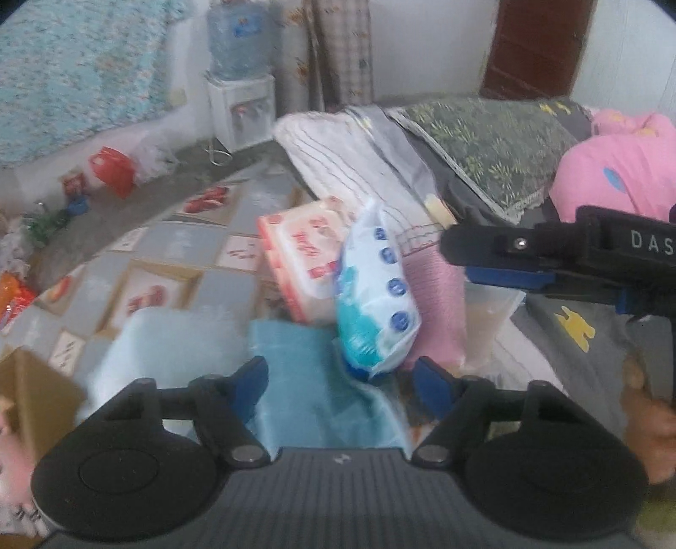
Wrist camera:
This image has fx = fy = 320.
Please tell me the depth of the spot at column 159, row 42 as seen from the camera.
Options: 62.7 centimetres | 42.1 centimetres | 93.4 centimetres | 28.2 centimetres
93.4 centimetres

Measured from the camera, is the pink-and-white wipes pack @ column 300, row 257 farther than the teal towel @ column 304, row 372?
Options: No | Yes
Yes

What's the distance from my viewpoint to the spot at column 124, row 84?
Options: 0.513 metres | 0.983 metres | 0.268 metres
0.983 metres

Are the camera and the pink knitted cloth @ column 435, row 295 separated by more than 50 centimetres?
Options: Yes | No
No

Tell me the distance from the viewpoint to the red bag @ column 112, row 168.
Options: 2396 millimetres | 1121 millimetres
1121 millimetres

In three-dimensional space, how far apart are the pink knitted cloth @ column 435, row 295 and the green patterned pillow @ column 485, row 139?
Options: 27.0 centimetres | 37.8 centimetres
37.8 centimetres

